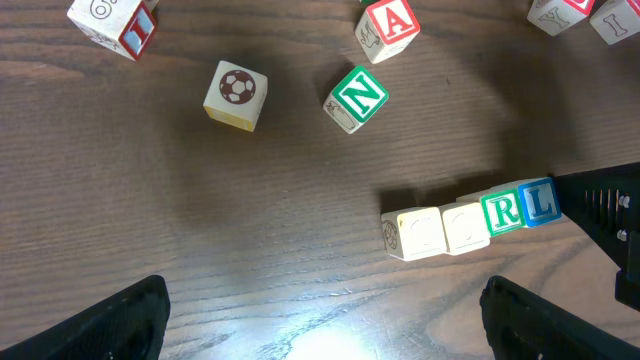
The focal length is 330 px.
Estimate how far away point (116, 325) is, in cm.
7.7
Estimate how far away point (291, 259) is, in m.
0.221
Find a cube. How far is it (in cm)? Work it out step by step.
Position in the image: (236, 95)
Edges: (210, 86), (262, 105)
Span in the image = √((262 − 210)² + (105 − 86)²) = 55 px
True span ≈ 3.2 cm
Distance from the camera = focal length × true span ÷ span in the image = 330 × 3.2 ÷ 55 = 19.2 cm
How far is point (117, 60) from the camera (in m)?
0.212
